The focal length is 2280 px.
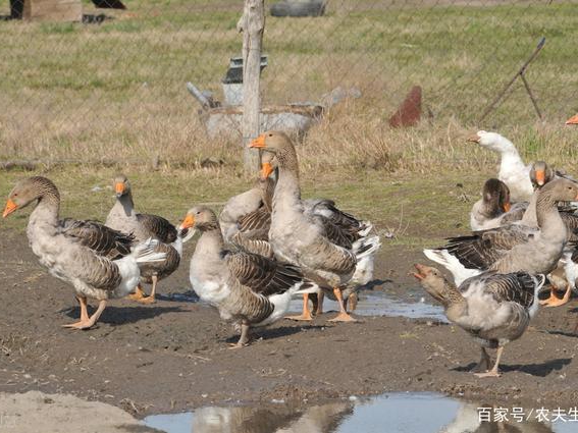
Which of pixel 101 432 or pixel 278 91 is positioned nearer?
pixel 101 432

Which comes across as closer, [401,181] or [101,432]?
[101,432]

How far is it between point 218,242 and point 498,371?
225 cm

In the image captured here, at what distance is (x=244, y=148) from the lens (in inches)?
1035

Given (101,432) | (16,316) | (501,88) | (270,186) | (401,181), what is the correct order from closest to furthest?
(101,432) → (16,316) → (270,186) → (401,181) → (501,88)

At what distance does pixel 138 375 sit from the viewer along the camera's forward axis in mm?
13975

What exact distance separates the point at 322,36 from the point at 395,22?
1625 mm

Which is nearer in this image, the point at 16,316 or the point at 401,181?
the point at 16,316

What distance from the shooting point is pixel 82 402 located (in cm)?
1263

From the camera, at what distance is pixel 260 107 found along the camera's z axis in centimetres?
2589

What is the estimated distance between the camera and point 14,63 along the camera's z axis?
4518 cm

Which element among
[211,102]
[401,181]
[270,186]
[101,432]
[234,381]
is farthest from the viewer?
[211,102]

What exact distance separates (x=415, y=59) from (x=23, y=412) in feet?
105

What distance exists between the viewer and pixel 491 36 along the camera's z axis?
158 ft

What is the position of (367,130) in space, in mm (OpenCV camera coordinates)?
(957, -1044, 27861)

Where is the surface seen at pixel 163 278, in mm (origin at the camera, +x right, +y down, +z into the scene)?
(-1045, 518, 19029)

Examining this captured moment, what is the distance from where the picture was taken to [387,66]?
39629 millimetres

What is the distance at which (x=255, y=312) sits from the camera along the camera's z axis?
49.6 ft

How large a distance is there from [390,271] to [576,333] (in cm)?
354

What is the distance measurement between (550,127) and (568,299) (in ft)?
34.9

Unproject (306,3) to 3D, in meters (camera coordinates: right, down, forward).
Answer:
(0.49, -6.04, 64.75)

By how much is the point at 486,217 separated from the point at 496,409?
7.25 metres

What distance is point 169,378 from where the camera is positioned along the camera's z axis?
1384 centimetres
